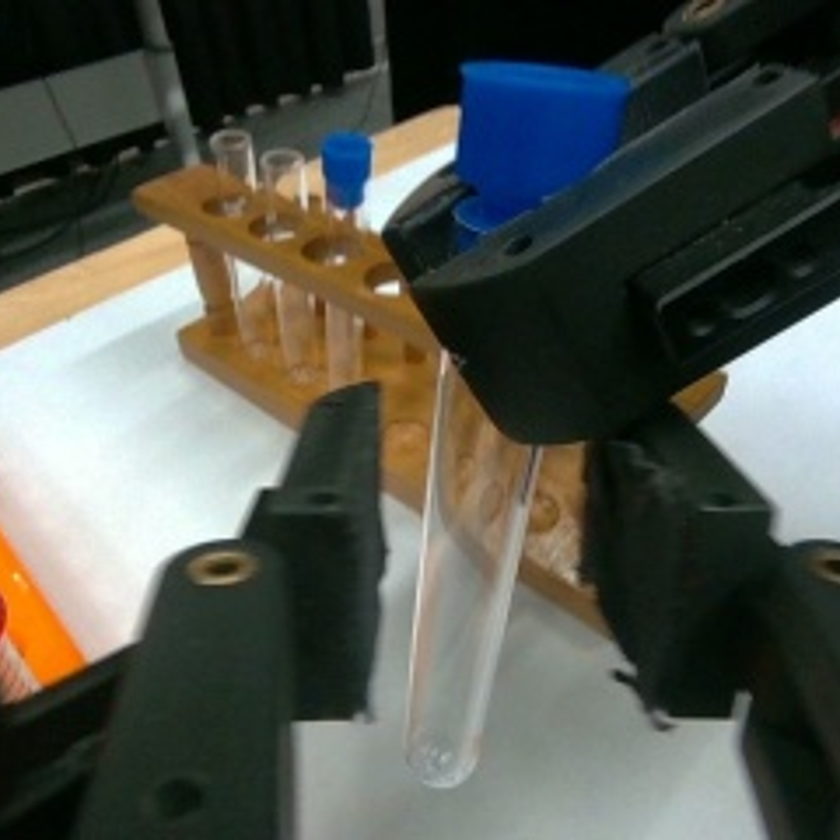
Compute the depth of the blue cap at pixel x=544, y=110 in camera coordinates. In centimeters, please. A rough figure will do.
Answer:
Estimated at 7 cm.
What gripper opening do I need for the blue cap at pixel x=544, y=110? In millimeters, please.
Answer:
Close to 16 mm.
